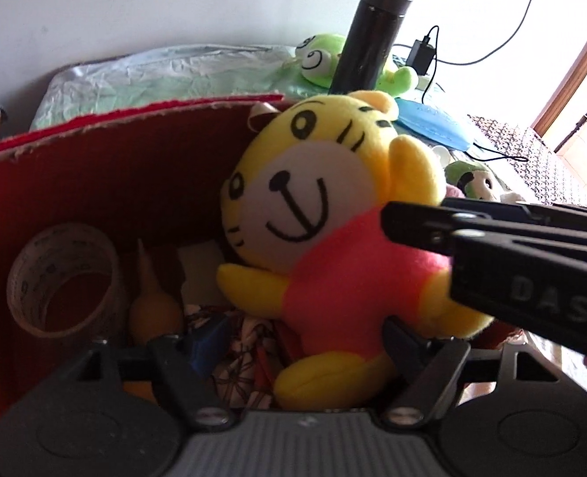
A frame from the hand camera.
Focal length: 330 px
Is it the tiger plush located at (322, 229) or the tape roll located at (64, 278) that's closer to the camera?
the tiger plush
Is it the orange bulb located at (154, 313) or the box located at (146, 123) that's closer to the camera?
the box
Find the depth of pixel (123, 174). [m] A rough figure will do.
0.18m
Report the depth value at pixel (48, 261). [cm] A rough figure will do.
19cm
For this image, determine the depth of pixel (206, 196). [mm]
224mm
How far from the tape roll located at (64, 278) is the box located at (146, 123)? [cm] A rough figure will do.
14cm
